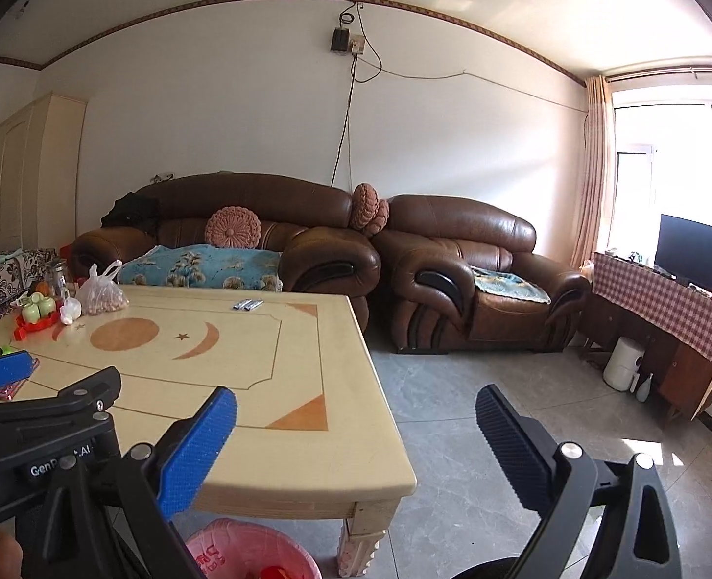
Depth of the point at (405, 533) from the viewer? 62.4 centimetres
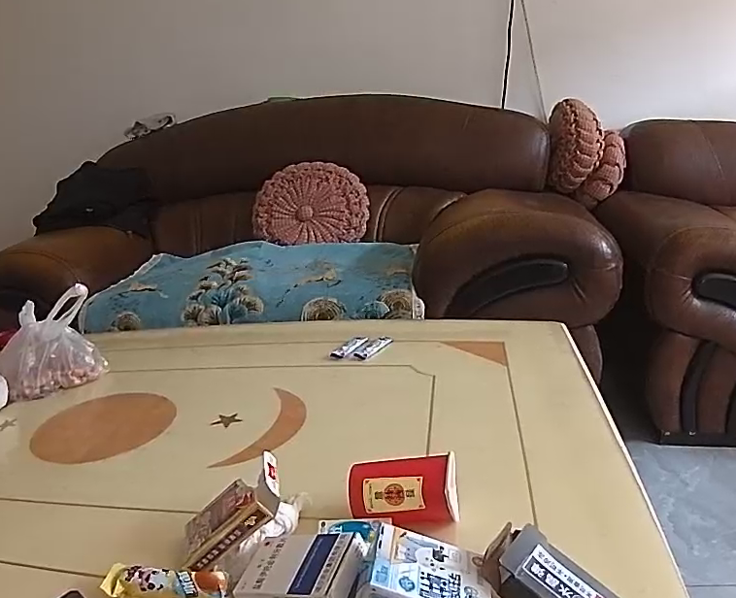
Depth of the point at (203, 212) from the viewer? 204.2 centimetres
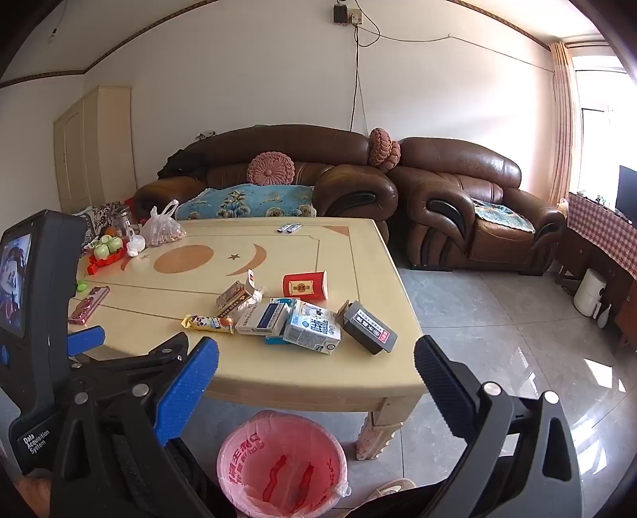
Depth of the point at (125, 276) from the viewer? 58.5 centimetres
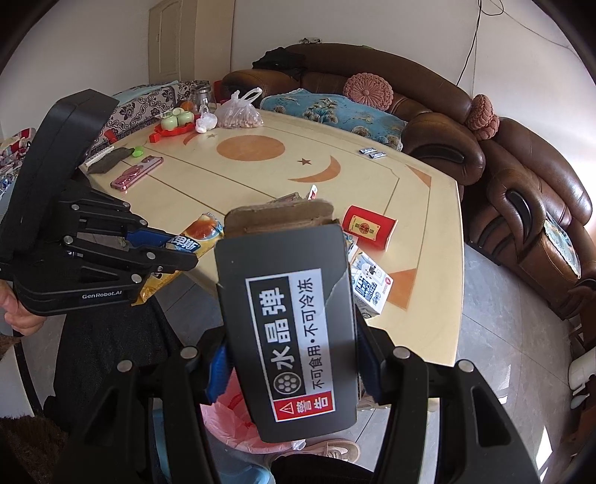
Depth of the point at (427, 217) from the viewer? 48.4 centimetres
